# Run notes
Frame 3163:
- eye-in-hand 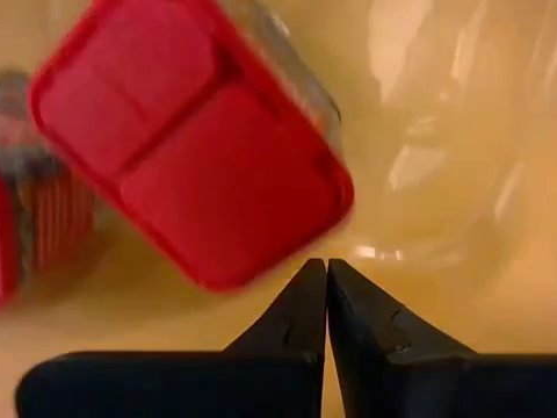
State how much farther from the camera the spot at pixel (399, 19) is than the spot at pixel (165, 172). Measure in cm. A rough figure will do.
5cm
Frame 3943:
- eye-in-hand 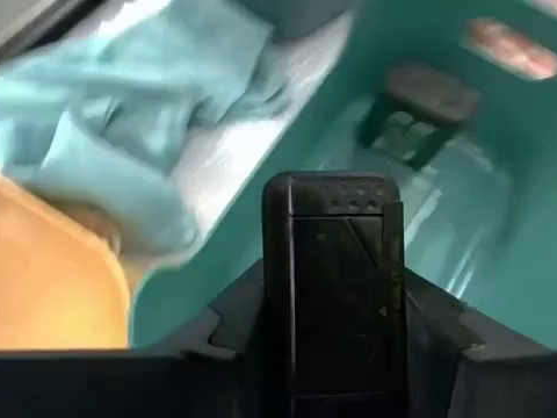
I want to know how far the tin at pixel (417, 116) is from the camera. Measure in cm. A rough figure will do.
24cm
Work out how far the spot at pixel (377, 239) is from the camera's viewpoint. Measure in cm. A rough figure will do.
8cm
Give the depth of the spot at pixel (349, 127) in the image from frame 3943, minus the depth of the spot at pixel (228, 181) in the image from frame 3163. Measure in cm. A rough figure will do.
22cm
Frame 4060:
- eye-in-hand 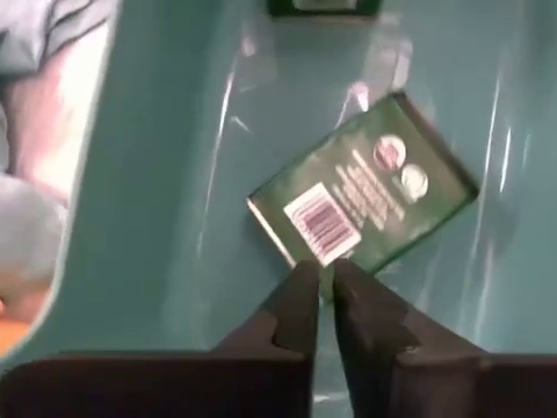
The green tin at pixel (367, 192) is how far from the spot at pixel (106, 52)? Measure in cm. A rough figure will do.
11cm
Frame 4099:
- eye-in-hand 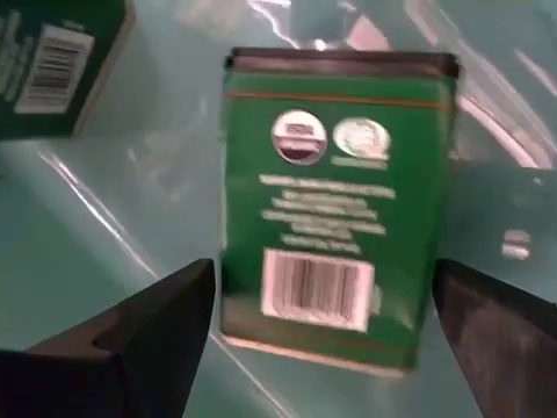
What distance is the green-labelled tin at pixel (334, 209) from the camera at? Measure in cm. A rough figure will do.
9cm
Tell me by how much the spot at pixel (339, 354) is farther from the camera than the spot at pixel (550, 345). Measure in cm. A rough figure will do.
3cm
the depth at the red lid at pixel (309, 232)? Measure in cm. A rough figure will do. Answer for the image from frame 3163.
9cm
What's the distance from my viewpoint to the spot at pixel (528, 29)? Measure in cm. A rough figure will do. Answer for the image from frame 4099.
10cm
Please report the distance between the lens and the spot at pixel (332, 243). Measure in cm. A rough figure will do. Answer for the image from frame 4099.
9cm
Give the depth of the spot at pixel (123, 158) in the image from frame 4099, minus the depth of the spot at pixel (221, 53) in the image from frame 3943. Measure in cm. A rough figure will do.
-17cm
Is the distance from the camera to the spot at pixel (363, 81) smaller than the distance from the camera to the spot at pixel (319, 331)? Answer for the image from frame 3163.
No
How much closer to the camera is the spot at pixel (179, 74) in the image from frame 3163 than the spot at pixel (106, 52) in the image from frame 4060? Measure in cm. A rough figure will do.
6cm
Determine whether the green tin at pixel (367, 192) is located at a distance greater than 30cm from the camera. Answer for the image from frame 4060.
No
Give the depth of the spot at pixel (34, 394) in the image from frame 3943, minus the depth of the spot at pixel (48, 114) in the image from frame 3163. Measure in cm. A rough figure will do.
-5cm
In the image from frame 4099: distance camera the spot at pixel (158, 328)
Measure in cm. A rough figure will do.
7cm
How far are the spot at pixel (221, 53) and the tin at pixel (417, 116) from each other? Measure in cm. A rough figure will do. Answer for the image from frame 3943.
17cm
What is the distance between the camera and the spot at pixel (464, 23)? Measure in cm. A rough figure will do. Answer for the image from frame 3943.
22cm
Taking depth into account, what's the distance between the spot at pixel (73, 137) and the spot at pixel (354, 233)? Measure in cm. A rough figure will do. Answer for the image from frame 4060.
16cm
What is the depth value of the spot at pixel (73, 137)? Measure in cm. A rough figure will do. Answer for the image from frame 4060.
20cm
